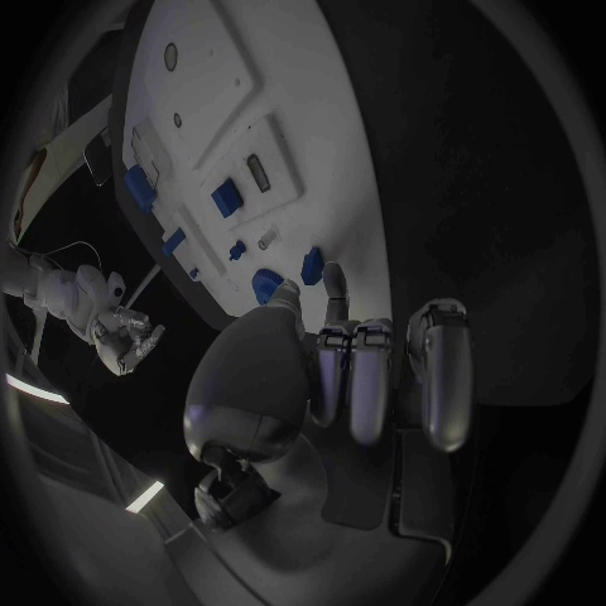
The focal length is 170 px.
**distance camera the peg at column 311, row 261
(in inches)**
5.7 inches

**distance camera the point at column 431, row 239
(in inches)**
4.0 inches

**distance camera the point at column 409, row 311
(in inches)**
6.0 inches

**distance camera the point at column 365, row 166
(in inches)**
3.5 inches

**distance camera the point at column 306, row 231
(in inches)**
5.7 inches

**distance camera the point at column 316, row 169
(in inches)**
4.1 inches

